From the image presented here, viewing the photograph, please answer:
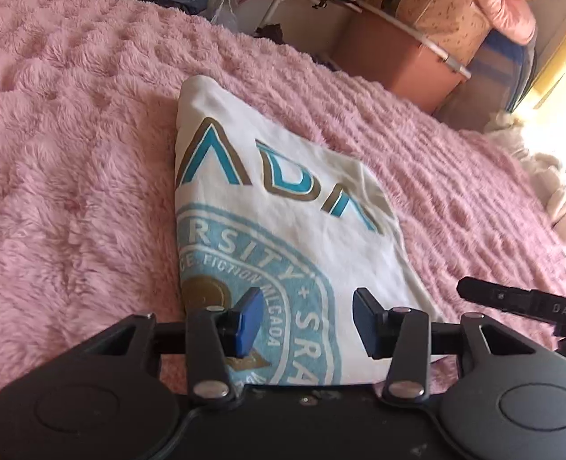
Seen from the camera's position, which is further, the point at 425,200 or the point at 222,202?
the point at 425,200

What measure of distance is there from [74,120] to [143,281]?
0.176 meters

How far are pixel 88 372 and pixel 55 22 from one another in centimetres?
54.9

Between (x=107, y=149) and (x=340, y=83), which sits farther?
(x=340, y=83)

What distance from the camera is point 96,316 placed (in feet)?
0.547

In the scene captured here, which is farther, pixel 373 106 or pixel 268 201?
pixel 373 106

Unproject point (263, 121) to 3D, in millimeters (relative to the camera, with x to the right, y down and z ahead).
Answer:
(-25, -129, 385)

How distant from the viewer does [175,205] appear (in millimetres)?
257

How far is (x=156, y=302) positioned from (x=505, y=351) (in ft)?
0.628

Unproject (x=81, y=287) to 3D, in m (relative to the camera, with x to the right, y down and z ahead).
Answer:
(-0.123, 0.036, 0.173)

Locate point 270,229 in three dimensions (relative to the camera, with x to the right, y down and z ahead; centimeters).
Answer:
(-1.0, 0.0, 27.8)

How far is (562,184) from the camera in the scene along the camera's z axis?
97.4cm

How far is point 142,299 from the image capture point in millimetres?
193

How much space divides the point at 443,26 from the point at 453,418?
145.8cm

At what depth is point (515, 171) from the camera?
1.044m

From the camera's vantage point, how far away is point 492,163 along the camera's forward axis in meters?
1.042

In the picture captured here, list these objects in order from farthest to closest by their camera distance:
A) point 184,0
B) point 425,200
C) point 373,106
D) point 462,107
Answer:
point 462,107 > point 184,0 > point 373,106 > point 425,200

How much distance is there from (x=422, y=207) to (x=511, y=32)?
1.234 m

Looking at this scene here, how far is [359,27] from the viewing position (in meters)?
1.388

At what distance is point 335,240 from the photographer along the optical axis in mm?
309

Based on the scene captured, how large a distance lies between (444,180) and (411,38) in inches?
34.93

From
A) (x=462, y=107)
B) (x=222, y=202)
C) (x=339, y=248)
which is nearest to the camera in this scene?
(x=222, y=202)

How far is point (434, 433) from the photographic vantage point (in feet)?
0.154
